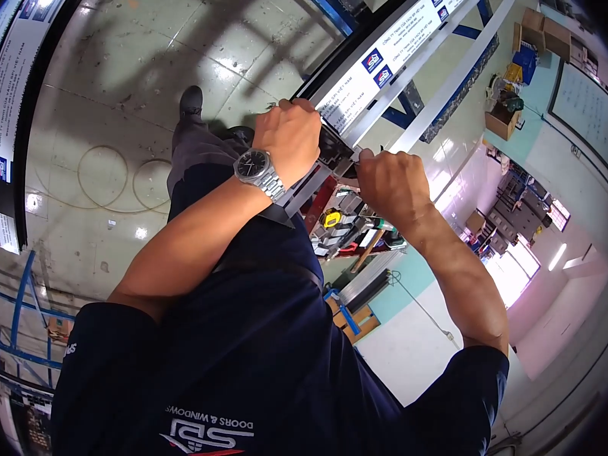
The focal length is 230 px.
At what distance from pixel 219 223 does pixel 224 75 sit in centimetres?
96.9

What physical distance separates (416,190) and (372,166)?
0.205 ft

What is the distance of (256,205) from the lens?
251 mm

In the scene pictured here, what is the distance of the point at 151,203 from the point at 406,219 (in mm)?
1315

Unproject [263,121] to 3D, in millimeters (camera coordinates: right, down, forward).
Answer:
(-47, -125, 252)

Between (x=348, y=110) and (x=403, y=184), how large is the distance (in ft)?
0.595

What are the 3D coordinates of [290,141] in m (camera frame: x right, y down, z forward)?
(-0.015, -0.097, 0.249)

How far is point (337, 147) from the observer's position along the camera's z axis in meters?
0.362

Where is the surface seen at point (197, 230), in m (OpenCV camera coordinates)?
(-0.110, 0.003, 0.224)

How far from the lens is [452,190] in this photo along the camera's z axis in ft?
12.990

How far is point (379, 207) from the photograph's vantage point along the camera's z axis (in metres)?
0.280

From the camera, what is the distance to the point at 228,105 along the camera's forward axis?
97.5 centimetres

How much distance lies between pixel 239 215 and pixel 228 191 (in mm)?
30

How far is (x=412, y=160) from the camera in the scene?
0.871 feet

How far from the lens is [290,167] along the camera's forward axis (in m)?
0.256

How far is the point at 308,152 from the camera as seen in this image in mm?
266

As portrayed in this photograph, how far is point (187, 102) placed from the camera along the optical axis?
2.752 feet
